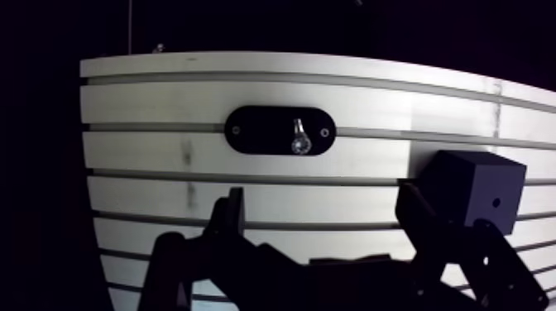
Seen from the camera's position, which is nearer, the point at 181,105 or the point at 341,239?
the point at 181,105

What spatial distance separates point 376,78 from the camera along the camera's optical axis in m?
0.29

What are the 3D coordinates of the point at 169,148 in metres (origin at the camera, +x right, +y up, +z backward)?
(-0.097, 0.010, -0.308)

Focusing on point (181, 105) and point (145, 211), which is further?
point (145, 211)

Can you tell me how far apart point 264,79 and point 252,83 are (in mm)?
13

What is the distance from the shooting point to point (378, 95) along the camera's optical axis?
0.965 ft

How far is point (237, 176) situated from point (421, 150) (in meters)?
0.20

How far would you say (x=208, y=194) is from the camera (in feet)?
1.04

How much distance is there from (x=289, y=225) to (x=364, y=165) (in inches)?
3.95

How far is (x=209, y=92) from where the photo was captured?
296mm

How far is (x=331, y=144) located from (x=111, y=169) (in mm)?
233

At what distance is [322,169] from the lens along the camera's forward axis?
31.1 centimetres

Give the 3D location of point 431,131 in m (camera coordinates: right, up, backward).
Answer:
(0.174, 0.029, -0.300)

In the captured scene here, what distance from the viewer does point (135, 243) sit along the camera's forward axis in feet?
1.09

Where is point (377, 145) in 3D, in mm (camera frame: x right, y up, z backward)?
(112, 13, -305)

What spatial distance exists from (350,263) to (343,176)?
0.21 m

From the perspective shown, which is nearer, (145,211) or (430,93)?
(430,93)

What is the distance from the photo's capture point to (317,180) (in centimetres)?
31.9

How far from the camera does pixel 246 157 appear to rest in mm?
309

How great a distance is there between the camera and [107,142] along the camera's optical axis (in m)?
0.31

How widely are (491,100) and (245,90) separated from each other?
0.926 feet
